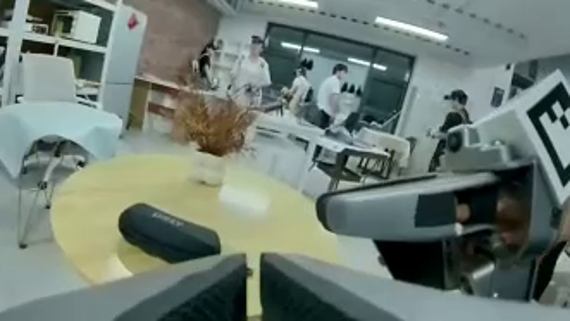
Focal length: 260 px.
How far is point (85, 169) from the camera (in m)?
0.529
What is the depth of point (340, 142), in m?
2.391
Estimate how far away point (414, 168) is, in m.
4.587
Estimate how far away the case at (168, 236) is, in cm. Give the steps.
Real span ≈ 6.1 cm
Edge pixels: (160, 257), (177, 215)
Span in the image = √((177 − 160)² + (257 − 215)²) = 45 px
Distance from the camera = focal length × real span ÷ span in the image = 260 × 6.1 ÷ 45 = 35.2 cm
